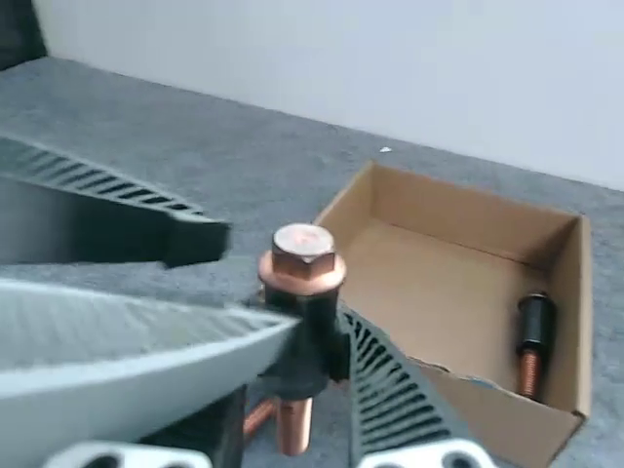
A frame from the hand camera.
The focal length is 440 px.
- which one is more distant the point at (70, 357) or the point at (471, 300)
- The point at (471, 300), I'd say.
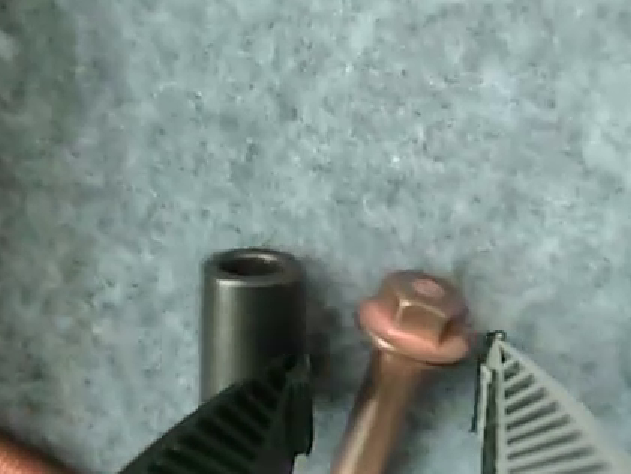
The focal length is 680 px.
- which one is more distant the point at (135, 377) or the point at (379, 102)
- The point at (135, 377), I'd say.
